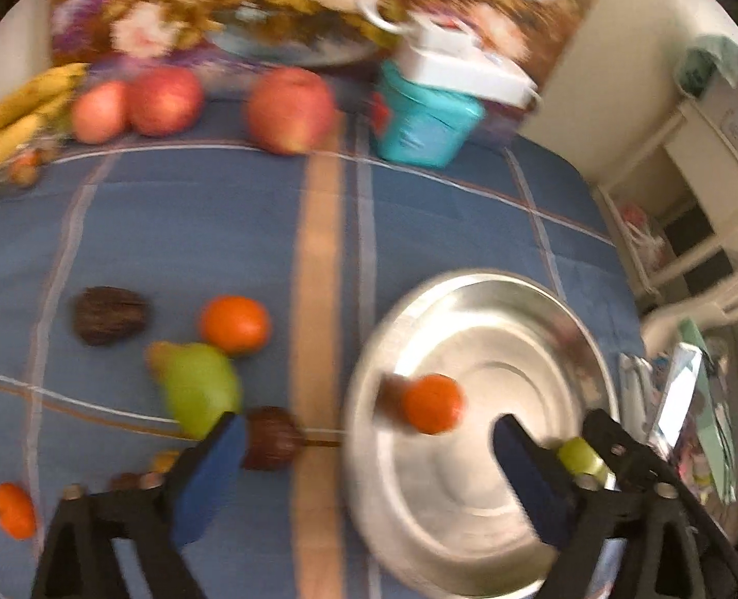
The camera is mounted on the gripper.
sensor-to-pixel <284, 292> distance ... 19.1 cm.
pixel <274, 227> z-depth ... 20.7 cm.
pixel <175, 475> camera distance ... 6.4 cm.
pixel <274, 227> / pixel <201, 430> distance ... 13.8 cm.
pixel <375, 472> z-depth ... 15.2 cm.
range pixel <174, 450> to pixel <284, 292> ... 11.7 cm.
nearer item, pixel <201, 430> vs pixel <385, 410> ... Pixel <201, 430>.
